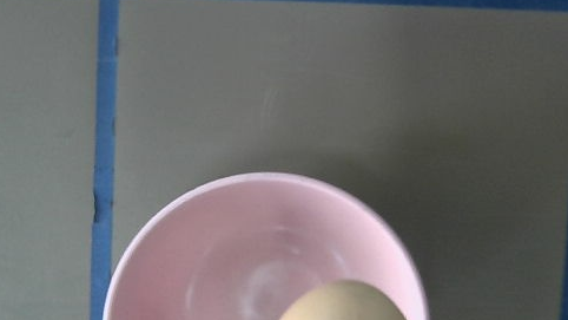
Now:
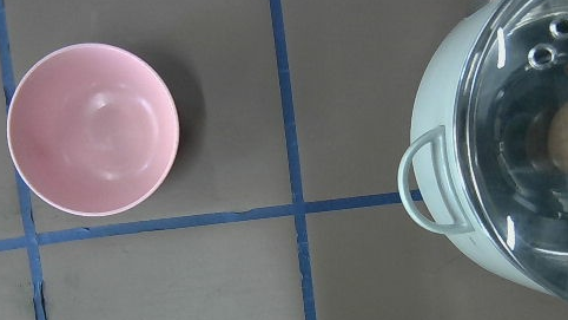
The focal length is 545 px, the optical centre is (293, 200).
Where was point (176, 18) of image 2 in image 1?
[410, 121]
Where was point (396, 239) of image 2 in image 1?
out of view
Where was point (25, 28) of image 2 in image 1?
[147, 97]
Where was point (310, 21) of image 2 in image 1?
out of view
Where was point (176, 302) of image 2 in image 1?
out of view
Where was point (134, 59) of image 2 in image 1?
[365, 214]
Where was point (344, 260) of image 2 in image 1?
out of view
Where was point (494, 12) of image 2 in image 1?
out of view
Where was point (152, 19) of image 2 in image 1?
[369, 117]
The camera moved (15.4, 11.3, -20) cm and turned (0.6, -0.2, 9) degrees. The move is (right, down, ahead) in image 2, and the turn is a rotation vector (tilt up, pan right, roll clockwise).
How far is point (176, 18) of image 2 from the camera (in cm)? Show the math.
Same point in image 1: (410, 121)
Lens distortion: small
Without the rotation = (410, 121) rotated by (-0.6, 0.2, -9) degrees = (398, 109)
Shift in x = 398 - 176 = 222 px
Pixels from centre = 398 - 293 = 105 px
Depth = (focal length * move right - pixels from centre * move ahead) / shift = (545 * 15.4 - 105 * (-20)) / 222 = (8393 - (-2100)) / 222 = 10493 / 222 = 47.3 cm
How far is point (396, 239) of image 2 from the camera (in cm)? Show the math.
Same point in image 1: out of view, so can't triangulate
Depth by eye: about 48.1 cm
